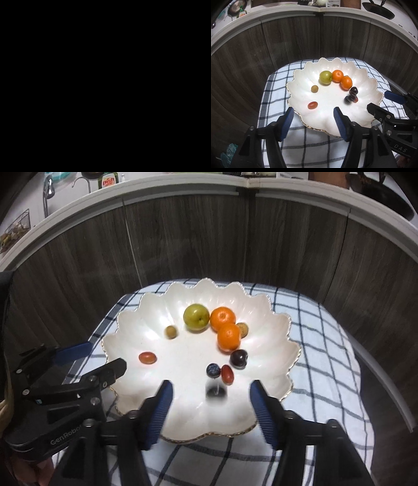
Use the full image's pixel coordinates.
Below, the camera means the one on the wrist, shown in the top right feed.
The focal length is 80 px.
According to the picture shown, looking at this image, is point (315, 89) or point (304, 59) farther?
point (304, 59)

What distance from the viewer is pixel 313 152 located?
0.147 m

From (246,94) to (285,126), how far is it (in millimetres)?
419

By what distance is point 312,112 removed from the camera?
21.1 centimetres

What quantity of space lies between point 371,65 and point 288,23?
1.961ft

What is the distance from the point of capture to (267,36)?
0.925ft

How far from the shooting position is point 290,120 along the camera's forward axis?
0.097 m

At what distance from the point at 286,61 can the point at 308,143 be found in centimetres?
45.9

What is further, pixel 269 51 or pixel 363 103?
pixel 269 51

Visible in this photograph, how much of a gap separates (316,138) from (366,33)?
588 millimetres

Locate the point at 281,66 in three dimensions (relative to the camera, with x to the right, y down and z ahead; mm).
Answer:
(-196, -136, 453)

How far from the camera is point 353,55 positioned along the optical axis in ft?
1.601

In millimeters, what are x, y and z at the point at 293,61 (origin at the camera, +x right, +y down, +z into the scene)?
(-135, -182, 511)

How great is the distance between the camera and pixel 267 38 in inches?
11.35

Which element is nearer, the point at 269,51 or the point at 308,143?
the point at 308,143

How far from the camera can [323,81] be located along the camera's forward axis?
0.267 m

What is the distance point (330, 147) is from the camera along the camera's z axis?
0.154 metres
